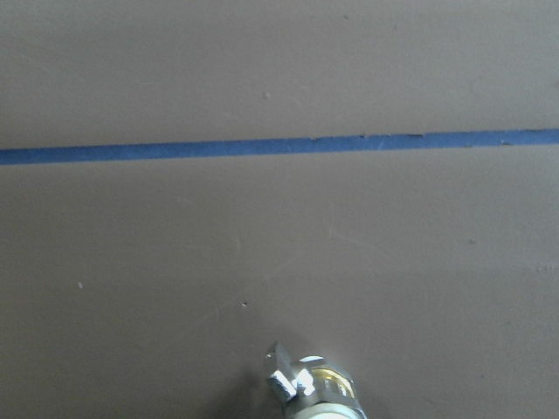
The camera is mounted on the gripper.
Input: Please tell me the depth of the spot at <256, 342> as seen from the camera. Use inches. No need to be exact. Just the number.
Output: 10
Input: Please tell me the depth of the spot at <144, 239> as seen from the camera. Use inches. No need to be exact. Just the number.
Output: 10
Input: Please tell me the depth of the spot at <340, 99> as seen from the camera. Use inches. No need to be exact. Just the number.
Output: 10
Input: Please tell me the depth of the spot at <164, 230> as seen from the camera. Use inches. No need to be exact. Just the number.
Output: 10
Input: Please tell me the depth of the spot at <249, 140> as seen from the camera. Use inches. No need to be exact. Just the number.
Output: 10
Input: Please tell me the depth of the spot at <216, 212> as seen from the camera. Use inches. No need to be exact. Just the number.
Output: 10
